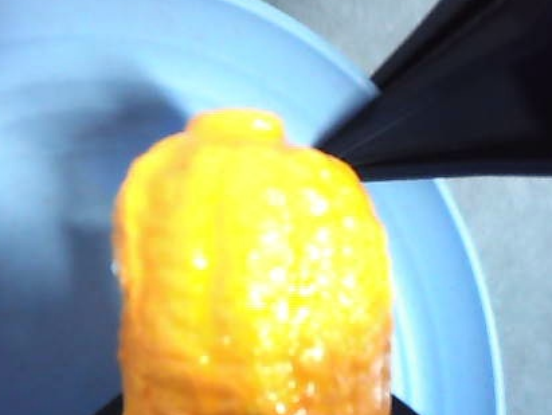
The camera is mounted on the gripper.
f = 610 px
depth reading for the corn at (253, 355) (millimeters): 77
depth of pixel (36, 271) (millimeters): 156
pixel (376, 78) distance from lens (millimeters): 152
